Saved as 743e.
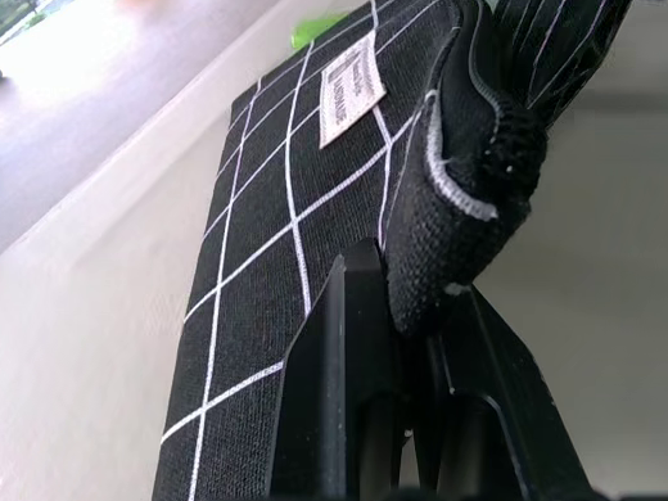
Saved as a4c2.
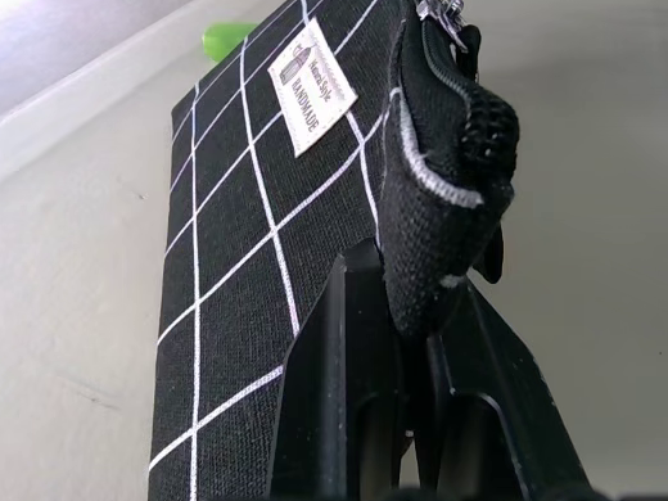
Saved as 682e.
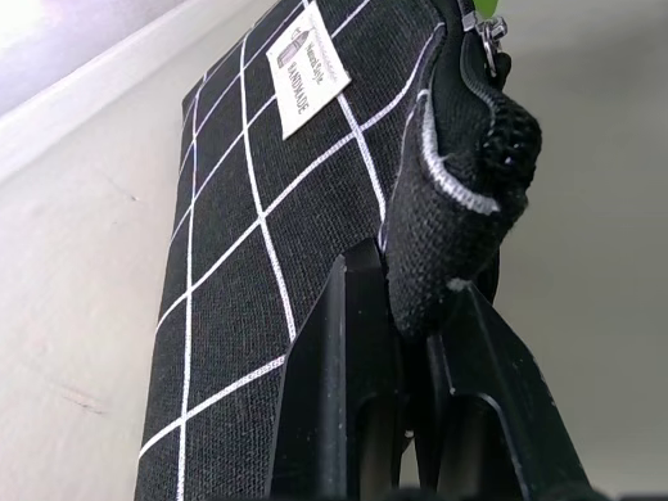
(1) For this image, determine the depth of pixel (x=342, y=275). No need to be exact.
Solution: 8 cm
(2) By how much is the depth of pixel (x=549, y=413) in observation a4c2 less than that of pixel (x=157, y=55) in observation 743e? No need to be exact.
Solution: 35 cm
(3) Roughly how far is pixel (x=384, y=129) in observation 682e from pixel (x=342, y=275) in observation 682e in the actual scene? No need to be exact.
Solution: 6 cm
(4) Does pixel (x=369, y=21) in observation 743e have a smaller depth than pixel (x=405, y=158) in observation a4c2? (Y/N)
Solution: N
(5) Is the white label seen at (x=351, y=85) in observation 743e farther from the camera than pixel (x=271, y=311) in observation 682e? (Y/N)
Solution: Y
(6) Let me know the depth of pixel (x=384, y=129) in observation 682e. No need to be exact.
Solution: 12 cm
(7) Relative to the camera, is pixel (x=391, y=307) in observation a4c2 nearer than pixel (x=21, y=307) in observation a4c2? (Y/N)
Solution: Y
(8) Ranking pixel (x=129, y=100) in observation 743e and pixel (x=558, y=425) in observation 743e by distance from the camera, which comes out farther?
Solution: Pixel (x=129, y=100) in observation 743e
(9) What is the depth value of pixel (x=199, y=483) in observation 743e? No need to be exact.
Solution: 11 cm
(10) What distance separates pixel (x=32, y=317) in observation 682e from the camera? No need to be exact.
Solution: 19 cm
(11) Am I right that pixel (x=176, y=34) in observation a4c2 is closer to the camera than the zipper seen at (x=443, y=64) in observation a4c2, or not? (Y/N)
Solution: N
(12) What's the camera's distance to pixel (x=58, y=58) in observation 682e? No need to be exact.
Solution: 31 cm
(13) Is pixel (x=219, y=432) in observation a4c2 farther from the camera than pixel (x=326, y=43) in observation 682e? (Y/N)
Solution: N
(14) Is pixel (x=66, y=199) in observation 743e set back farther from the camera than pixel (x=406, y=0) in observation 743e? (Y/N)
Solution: Y
